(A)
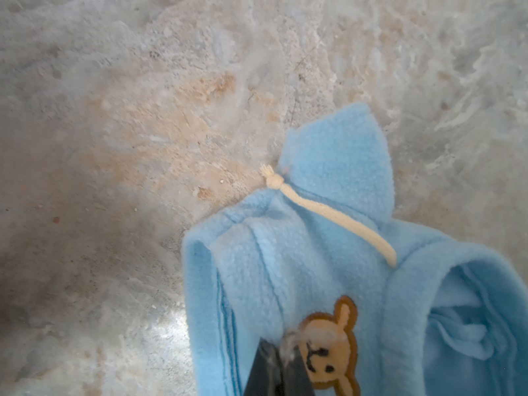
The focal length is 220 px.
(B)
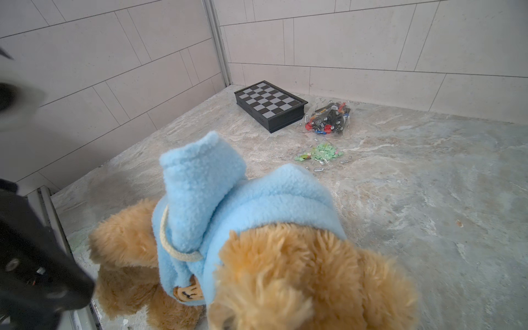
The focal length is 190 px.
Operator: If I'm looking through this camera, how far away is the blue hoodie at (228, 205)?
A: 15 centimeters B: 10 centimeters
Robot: B: 10 centimeters
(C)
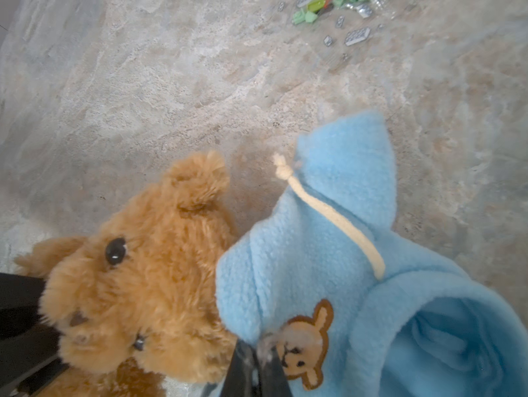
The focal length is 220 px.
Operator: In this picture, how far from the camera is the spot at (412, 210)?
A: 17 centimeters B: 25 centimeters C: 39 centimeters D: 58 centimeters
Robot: A: 17 centimeters
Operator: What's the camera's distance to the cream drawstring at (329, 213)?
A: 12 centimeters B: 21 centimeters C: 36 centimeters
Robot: A: 12 centimeters
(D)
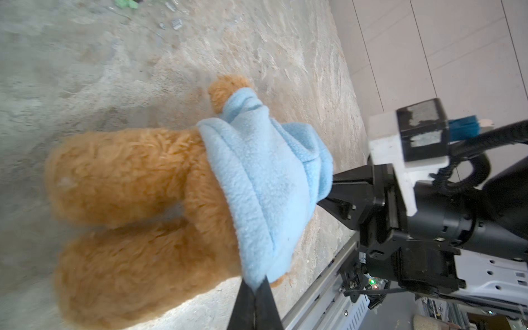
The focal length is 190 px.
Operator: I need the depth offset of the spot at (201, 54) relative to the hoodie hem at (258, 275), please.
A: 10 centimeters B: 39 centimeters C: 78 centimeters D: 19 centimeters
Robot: D: 19 centimeters
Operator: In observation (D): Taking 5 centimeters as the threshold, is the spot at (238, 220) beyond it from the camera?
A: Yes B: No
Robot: A: Yes
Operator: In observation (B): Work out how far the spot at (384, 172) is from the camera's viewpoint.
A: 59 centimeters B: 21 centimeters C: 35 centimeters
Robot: C: 35 centimeters
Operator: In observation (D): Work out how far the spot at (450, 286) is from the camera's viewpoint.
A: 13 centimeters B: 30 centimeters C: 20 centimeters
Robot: B: 30 centimeters
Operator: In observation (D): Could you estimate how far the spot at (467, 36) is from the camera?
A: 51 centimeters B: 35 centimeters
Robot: A: 51 centimeters
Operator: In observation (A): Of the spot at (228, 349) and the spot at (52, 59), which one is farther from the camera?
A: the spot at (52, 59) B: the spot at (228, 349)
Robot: A: the spot at (52, 59)
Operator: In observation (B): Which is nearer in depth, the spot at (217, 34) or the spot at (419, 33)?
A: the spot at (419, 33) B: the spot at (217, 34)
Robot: A: the spot at (419, 33)
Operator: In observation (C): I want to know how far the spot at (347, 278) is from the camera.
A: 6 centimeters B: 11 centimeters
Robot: B: 11 centimeters
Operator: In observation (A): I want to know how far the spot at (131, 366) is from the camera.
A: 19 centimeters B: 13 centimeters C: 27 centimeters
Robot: B: 13 centimeters
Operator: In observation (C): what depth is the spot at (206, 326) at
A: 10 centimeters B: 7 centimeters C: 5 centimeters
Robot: A: 10 centimeters
